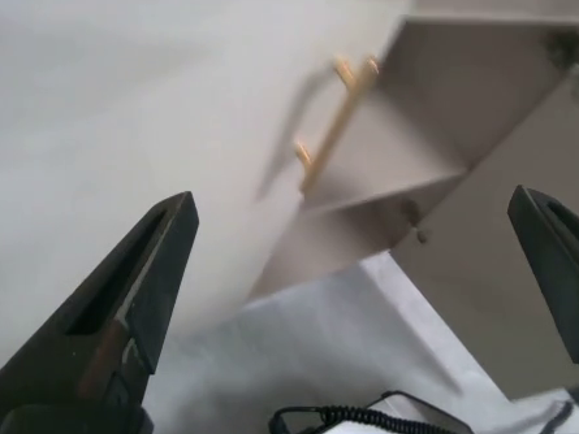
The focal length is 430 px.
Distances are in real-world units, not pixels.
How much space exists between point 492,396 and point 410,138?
0.675 meters

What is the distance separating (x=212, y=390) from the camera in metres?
0.766

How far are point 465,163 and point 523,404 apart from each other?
0.662m

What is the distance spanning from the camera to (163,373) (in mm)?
752

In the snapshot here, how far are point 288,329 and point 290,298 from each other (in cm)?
6.7

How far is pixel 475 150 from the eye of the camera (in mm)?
711

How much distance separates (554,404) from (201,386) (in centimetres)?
87.8

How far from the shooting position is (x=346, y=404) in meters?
0.831

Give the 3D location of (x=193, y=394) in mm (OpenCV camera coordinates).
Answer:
(-166, 310, 752)

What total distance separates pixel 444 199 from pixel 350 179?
275 mm

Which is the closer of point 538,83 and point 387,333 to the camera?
point 538,83

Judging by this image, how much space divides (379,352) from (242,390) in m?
0.309

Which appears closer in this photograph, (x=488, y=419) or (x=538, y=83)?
(x=538, y=83)

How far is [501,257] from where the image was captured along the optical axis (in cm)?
73.0

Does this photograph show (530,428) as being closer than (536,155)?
No

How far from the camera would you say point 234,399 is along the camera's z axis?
2.533ft

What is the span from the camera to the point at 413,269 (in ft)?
3.009

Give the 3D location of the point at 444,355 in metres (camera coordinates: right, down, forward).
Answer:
(0.361, 0.323, 0.960)

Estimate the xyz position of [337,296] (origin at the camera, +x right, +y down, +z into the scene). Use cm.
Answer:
(10.8, 17.7, 93.8)

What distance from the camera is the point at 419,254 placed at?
2.904 feet

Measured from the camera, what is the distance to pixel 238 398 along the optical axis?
2.542 ft
